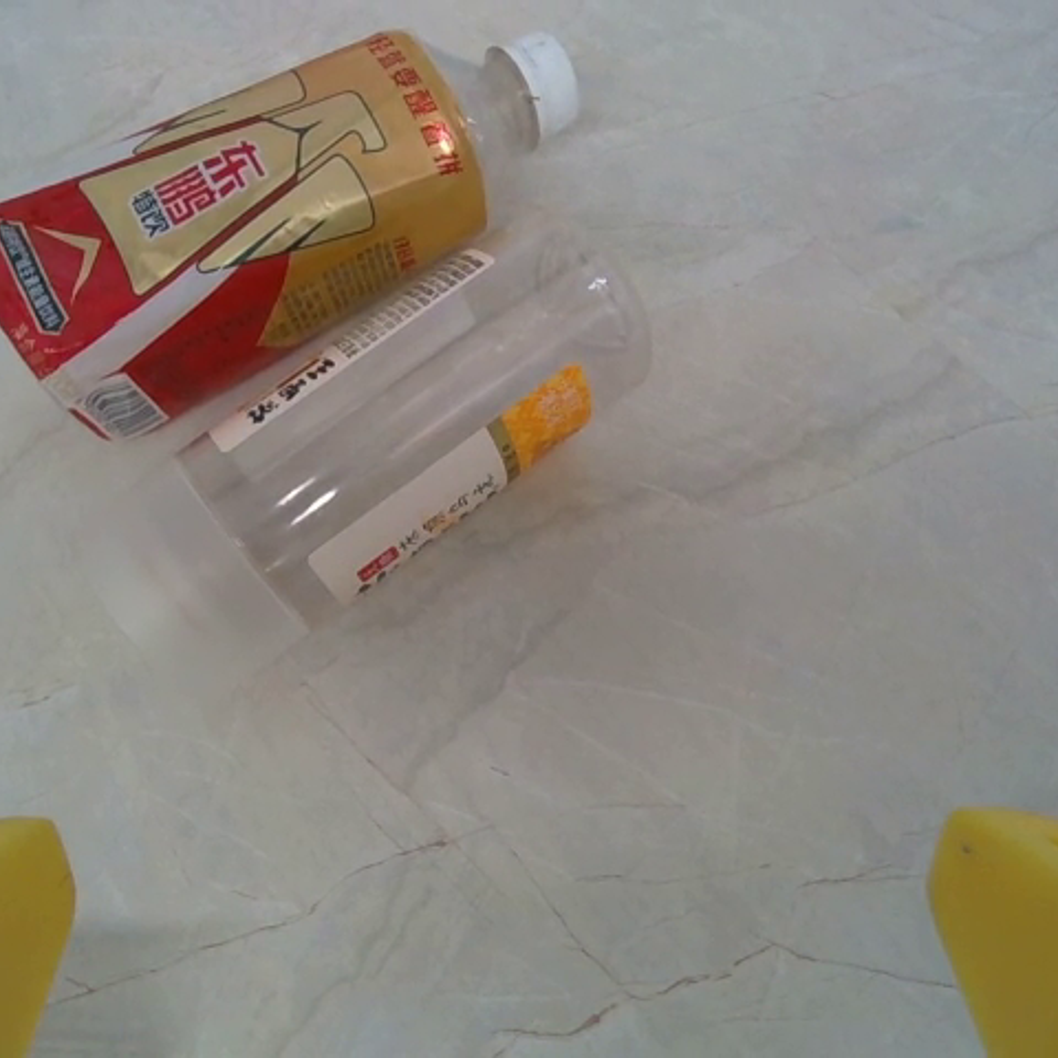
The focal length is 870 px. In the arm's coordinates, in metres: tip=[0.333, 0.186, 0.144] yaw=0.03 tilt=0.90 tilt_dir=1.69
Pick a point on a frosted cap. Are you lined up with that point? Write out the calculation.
Frosted cap: at (541, 56)
Going straight down, the gripper lands at: (559, 901)
Error right in the picture ~ 0.009 m (as if seen from straight overhead; perspective puts the point's pixel left of the landing spot)
Error up in the picture ~ 0.234 m
Picture right, in the arm's axes = (cos(yaw), sin(yaw)) = (cos(0.03), sin(0.03)) = (1.000, 0.030)
Picture up, in the arm's axes = (-sin(yaw), cos(yaw)) = (-0.030, 1.000)
Move = error right * picture right + error up * picture up = 0.009 * (1.000, 0.030) + 0.234 * (-0.030, 1.000) = (0.002, 0.234) m
Goal = tip + move = (0.333, 0.186) + (0.002, 0.234) = (0.335, 0.420) m
Distance to move = sqrt(0.002**2 + 0.234**2) = 0.234 m
Lined up (within 0.02 m)? 0.234 >= 0.02, so no
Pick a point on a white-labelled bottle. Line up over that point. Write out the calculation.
White-labelled bottle: at (300, 505)
Going straight down, the gripper lands at: (559, 901)
Error right in the picture ~ -0.054 m
Error up in the picture ~ 0.086 m
Picture right, in the arm's axes = (cos(yaw), sin(yaw)) = (cos(0.03), sin(0.03)) = (1.000, 0.030)
Picture up, in the arm's axes = (-sin(yaw), cos(yaw)) = (-0.030, 1.000)
Move = error right * picture right + error up * picture up = -0.054 * (1.000, 0.030) + 0.086 * (-0.030, 1.000) = (-0.057, 0.084) m
Goal = tip + move = (0.333, 0.186) + (-0.057, 0.084) = (0.276, 0.270) m
Distance to move = sqrt((-0.057)**2 + 0.084**2) = 0.102 m
Already lined up (within 0.02 m)? 0.102 >= 0.02, so no
